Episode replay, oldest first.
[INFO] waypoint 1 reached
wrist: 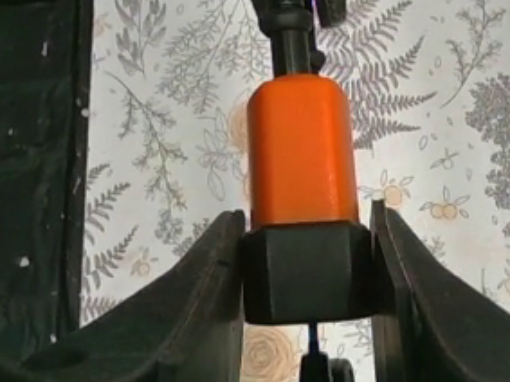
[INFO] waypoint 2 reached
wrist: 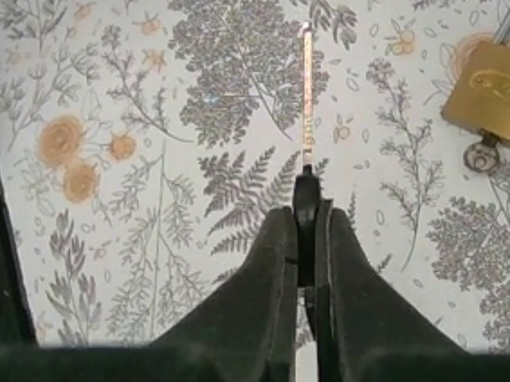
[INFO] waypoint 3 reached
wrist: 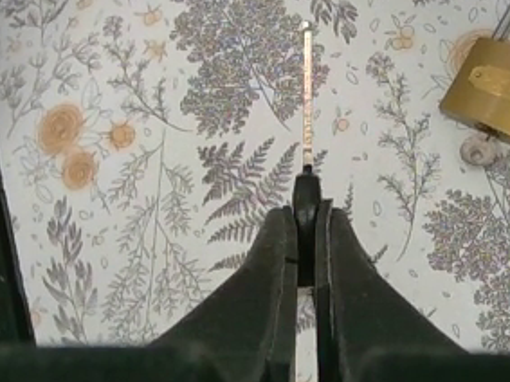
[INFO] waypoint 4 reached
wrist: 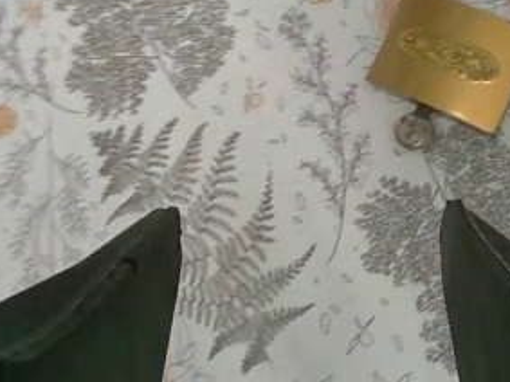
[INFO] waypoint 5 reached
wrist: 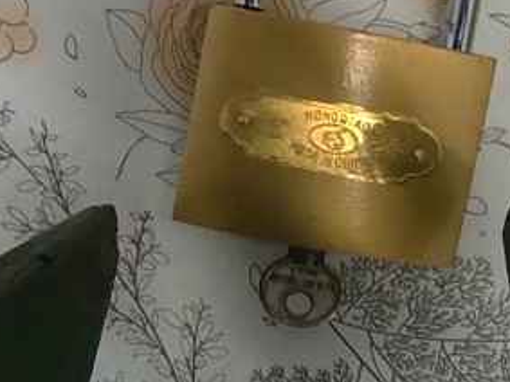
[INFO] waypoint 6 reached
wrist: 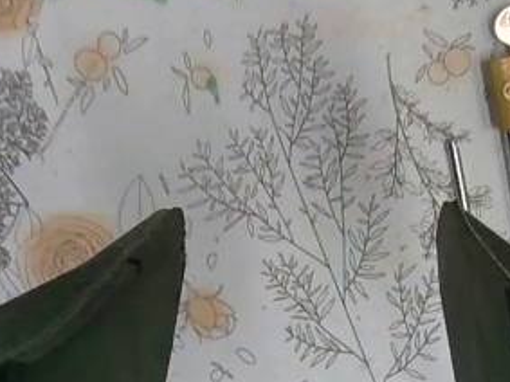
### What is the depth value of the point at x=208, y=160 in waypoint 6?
around 268 mm

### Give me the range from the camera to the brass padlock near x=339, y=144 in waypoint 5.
around 155 mm

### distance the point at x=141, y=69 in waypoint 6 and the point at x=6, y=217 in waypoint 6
around 78 mm

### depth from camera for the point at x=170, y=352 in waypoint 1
around 78 mm

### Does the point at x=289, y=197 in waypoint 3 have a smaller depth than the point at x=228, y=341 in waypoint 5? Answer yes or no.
no

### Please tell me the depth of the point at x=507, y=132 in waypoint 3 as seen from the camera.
around 372 mm

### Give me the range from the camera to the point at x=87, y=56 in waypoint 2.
around 537 mm

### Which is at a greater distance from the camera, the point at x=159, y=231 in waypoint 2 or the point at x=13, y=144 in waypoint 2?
the point at x=13, y=144 in waypoint 2

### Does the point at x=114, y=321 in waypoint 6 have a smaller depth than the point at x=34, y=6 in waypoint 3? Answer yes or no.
yes

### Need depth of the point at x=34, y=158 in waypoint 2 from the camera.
around 529 mm

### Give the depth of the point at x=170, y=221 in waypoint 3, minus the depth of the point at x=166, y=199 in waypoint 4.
82 mm

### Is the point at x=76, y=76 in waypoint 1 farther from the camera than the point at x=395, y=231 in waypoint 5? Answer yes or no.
yes

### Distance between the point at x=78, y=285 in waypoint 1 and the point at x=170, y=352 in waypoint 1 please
around 389 mm

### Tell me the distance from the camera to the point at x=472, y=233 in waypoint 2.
around 378 mm

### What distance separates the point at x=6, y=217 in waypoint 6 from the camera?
around 282 mm

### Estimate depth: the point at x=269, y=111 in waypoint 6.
around 262 mm

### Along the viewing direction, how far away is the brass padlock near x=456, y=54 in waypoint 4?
around 313 mm

